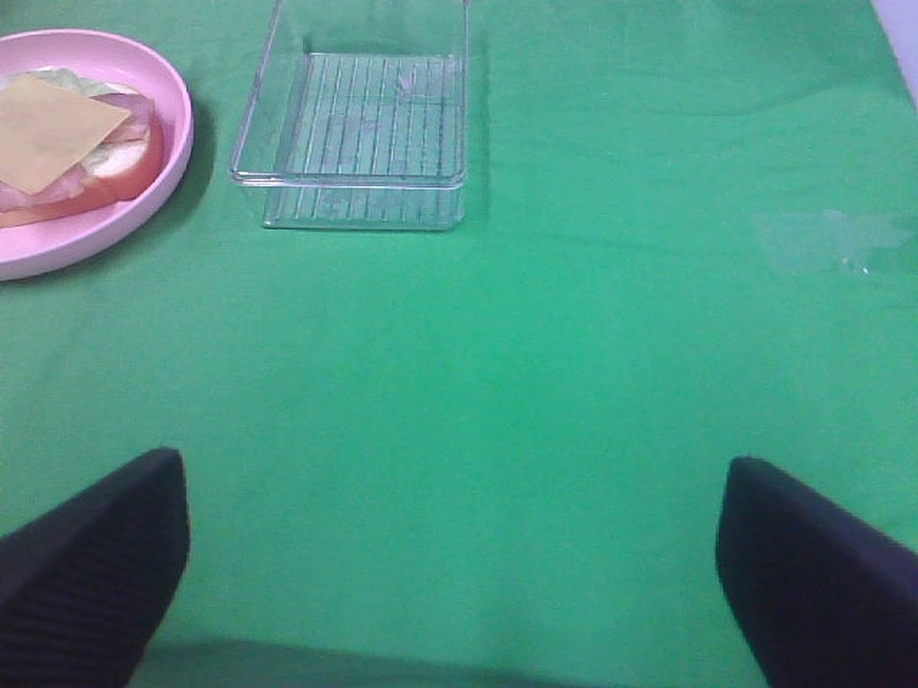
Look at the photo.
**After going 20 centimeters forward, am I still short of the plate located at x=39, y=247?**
Yep.

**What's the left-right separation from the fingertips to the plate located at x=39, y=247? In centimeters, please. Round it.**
Left 23 centimeters.

